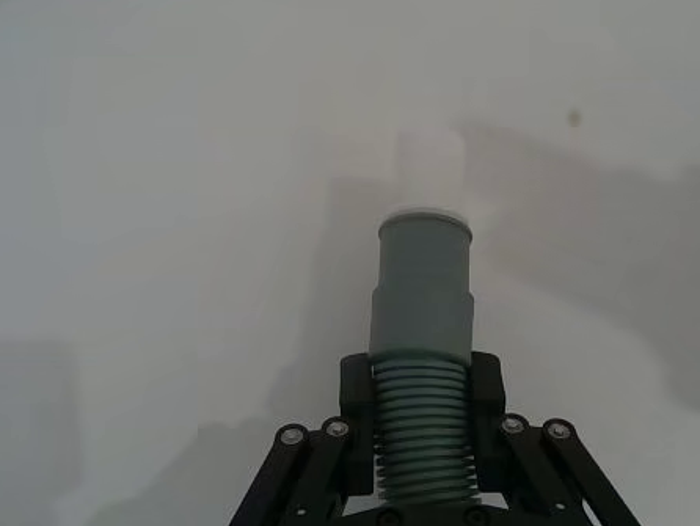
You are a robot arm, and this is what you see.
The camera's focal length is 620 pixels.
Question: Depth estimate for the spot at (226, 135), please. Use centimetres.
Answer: 23.4 centimetres

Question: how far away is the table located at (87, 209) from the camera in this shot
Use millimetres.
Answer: 219 millimetres

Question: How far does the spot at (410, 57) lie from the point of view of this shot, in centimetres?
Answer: 25.5 centimetres

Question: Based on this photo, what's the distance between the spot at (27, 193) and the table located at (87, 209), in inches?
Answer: 0.8 inches

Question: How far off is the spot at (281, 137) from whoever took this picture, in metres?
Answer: 0.235 metres

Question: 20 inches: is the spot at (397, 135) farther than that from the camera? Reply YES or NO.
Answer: NO

